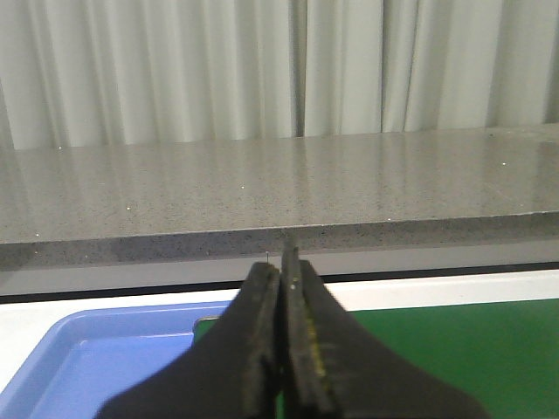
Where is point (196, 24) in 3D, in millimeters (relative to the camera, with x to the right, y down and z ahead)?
(-224, -445, 1159)

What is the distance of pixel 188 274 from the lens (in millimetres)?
632

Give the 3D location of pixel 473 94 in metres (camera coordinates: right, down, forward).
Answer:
(0.554, -0.273, 1.234)

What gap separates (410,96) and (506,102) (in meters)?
0.288

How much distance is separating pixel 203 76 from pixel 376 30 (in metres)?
0.489

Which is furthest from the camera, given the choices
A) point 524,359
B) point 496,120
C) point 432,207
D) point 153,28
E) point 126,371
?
point 496,120

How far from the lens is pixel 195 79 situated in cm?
120.0

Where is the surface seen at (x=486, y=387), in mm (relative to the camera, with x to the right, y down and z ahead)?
(168, 160, 351)

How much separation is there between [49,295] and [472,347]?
1.850ft

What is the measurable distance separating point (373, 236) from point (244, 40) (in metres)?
0.752

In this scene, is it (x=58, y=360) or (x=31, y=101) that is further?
(x=31, y=101)

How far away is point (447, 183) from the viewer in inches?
30.04

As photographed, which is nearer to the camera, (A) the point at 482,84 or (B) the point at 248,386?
(B) the point at 248,386

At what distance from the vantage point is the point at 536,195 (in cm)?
67.9

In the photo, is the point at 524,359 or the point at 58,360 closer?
the point at 524,359

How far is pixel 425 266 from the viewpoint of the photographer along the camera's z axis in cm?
65.3

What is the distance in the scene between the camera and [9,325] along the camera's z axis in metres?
0.567

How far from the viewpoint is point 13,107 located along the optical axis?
1145 mm

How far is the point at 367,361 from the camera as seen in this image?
0.068 meters

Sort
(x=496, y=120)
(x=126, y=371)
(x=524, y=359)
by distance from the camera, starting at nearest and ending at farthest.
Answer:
(x=524, y=359), (x=126, y=371), (x=496, y=120)

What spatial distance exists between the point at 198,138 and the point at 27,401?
2.987ft

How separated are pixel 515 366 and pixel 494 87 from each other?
105.6 cm

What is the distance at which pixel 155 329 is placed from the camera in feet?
1.740
